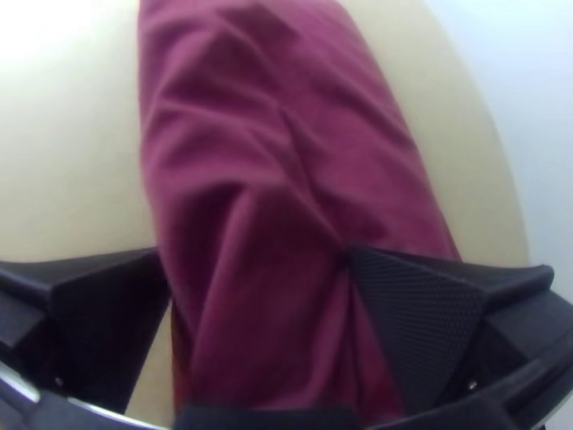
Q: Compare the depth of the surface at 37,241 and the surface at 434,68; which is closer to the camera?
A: It's the surface at 37,241.
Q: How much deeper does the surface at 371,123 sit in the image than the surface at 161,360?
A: 1.0 inches, approximately.
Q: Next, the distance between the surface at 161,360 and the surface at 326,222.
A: It comes to 3.6 inches.
